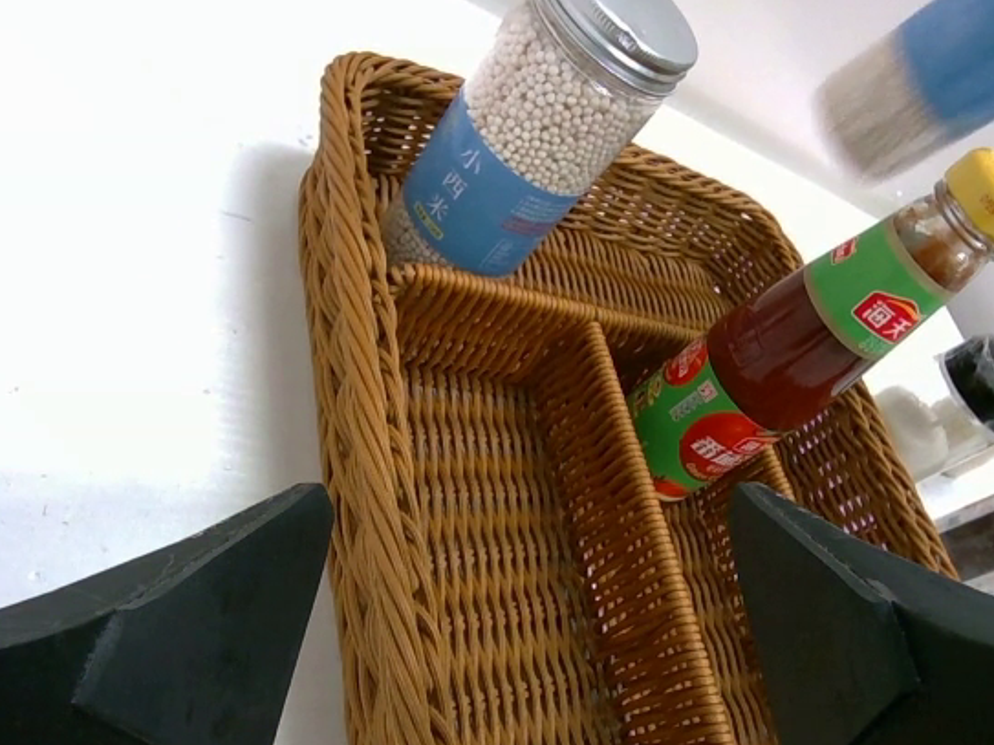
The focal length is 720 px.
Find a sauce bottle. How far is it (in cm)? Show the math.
Location: (795, 345)
Opposite edges: (798, 270), (865, 371)
Apparent size = √((865 - 798)² + (371 - 270)²) = 121 px
Real size ≈ 4.2 cm
Depth = focal length · real size / apparent size = 720 · 4.2 / 121 = 25.0 cm
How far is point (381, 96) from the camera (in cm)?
30.7
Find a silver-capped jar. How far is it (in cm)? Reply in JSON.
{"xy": [584, 61], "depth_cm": 21.8}
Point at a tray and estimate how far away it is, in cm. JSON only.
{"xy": [551, 670], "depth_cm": 26.1}
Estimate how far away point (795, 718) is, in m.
0.110
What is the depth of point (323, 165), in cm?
26.7
